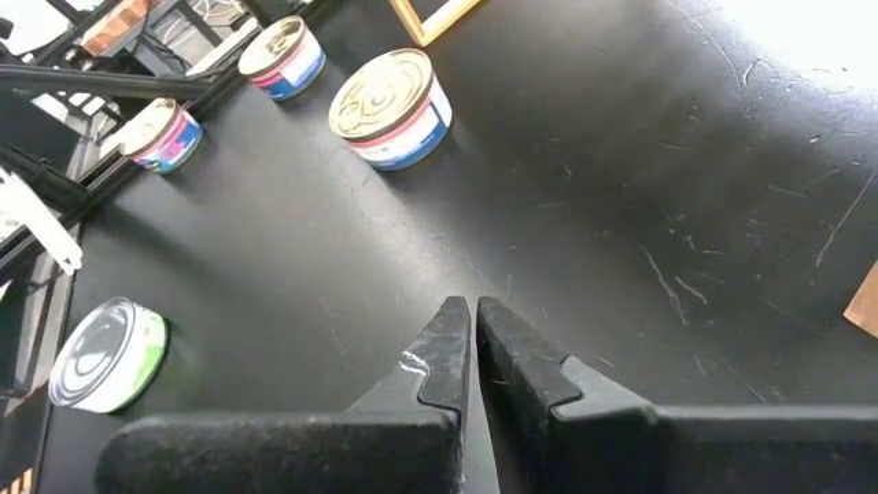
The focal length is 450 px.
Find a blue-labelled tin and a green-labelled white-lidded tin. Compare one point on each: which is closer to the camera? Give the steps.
Blue-labelled tin: pixel (281, 61), depth ≈ 45.7 cm
Green-labelled white-lidded tin: pixel (107, 361), depth ≈ 33.1 cm
Depths: 33.1 < 45.7
Answer: green-labelled white-lidded tin
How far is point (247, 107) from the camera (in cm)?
53.2
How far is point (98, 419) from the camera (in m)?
0.356
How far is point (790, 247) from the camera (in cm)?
19.4
